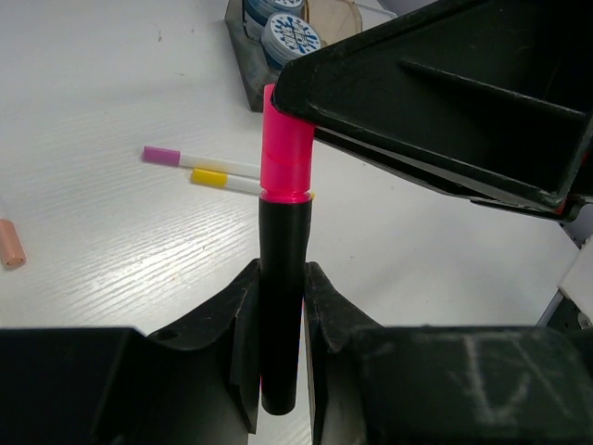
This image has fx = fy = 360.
The camera is separated from the pink-capped marker @ <285, 148> by 10.5 cm.
The surface at <100, 419> is at a depth of 2.9 cm.
From the viewpoint of this photo, the surface at <357, 120> is 9.6 cm away.
The nearer to the camera, of the surface at <78, 73> and the surface at <383, 64>, is the surface at <383, 64>.
In camera coordinates, the surface at <392, 412> has a depth of 2.9 cm.
The picture puts the surface at <222, 185> at a depth of 33.6 cm.
In camera coordinates, the surface at <439, 46> has a depth of 9.5 cm.
The straight-line distance between the pink-capped marker @ <285, 148> and the surface at <222, 185> is 24.1 cm.
